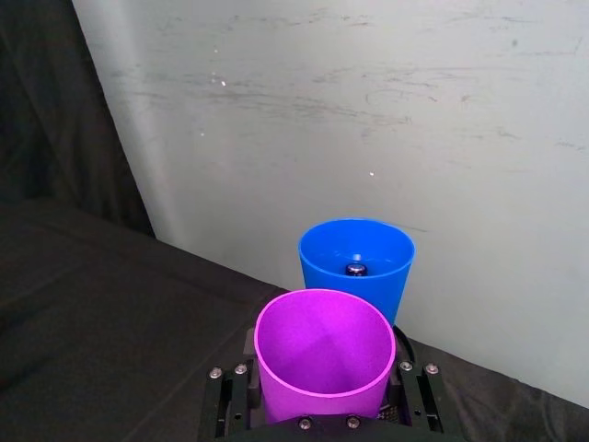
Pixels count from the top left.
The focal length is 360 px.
The blue cup @ [357, 263] has a depth from the camera of 9.0 inches.
Comparing the purple cup @ [324, 354] and the point at [471, 239], the more distant object is the point at [471, 239].
Seen from the camera, the point at [102, 321] lies at a depth of 15.9 inches.
